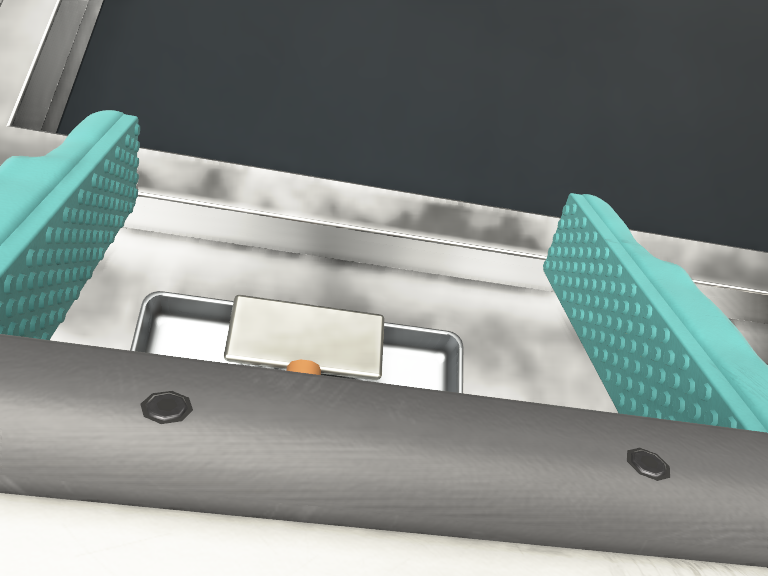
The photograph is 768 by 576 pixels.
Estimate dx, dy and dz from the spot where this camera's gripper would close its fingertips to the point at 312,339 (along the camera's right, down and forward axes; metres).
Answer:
(-0.027, 0.048, 0.151)

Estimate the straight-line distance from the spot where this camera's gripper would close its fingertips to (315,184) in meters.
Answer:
0.192

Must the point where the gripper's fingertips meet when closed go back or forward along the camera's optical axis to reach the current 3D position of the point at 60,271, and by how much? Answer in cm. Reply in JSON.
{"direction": "back", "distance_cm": 5.8}

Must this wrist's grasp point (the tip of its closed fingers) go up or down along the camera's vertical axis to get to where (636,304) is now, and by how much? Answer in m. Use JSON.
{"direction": "down", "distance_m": 0.027}

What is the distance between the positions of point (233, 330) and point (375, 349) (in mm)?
68

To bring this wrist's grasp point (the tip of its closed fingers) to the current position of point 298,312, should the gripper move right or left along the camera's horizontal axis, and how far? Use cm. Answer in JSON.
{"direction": "left", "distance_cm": 3.4}

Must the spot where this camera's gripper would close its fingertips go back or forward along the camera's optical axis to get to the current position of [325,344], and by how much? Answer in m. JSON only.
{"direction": "forward", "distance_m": 0.151}

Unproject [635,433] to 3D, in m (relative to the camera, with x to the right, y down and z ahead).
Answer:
(0.029, 0.016, 0.079)

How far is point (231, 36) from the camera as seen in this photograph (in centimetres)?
44.3

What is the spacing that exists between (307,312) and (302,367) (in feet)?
0.114

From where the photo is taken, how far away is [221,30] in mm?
443

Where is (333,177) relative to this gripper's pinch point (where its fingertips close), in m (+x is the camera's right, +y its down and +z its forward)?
(-0.022, -0.041, 0.225)

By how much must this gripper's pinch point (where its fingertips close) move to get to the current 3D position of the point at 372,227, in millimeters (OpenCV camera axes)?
(1, -8, 182)

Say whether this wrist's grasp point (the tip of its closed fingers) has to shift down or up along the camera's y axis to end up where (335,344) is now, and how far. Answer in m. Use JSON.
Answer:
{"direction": "down", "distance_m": 0.051}

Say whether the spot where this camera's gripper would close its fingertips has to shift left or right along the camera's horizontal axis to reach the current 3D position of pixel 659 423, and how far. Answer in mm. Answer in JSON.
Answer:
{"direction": "right", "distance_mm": 40}

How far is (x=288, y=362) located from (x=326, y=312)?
0.033 meters

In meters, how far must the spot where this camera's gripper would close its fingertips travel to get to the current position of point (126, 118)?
0.059

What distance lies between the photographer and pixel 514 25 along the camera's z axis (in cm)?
50.1

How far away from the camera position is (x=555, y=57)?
494 millimetres

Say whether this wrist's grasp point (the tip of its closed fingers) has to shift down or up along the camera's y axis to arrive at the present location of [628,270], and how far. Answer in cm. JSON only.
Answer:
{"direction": "down", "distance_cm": 2.0}
